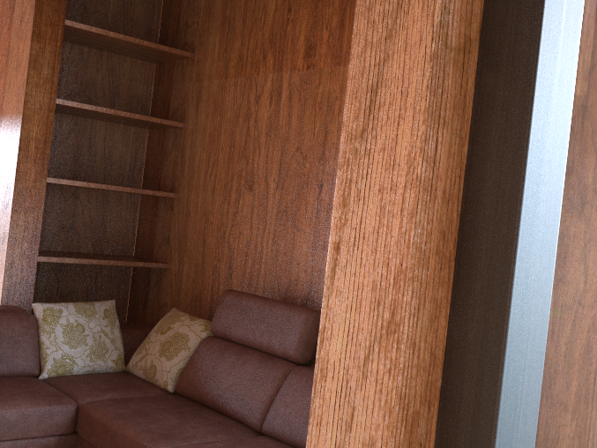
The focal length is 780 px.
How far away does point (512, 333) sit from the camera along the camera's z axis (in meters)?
0.60

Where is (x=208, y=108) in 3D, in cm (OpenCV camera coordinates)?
(-46, -59, 408)

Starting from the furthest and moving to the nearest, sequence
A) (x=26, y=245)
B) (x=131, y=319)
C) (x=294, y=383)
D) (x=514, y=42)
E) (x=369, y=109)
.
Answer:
(x=131, y=319), (x=26, y=245), (x=294, y=383), (x=369, y=109), (x=514, y=42)

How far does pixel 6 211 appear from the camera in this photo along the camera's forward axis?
379cm

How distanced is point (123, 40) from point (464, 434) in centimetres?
371

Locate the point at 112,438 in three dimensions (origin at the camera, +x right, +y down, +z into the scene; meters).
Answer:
(-0.66, 0.76, 2.85)

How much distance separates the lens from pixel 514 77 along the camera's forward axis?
0.61 meters

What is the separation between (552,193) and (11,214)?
3.48m

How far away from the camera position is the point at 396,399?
61 centimetres

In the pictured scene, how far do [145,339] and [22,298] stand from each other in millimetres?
626

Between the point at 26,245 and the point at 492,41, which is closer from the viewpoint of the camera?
the point at 492,41

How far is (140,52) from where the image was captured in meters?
4.29

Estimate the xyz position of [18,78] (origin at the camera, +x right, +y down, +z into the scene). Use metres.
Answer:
(-1.32, -0.69, 3.83)

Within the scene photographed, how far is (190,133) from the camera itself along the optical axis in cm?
420

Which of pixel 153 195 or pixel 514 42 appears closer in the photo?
pixel 514 42

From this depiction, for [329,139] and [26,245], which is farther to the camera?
[26,245]

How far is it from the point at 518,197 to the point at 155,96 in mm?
4131

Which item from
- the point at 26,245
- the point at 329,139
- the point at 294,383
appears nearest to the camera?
the point at 294,383

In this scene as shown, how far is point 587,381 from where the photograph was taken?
0.57 meters

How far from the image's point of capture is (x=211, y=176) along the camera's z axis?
13.1 feet

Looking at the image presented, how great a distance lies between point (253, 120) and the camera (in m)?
3.75

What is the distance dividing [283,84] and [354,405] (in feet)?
10.0

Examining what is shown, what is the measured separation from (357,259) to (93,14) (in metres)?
4.03
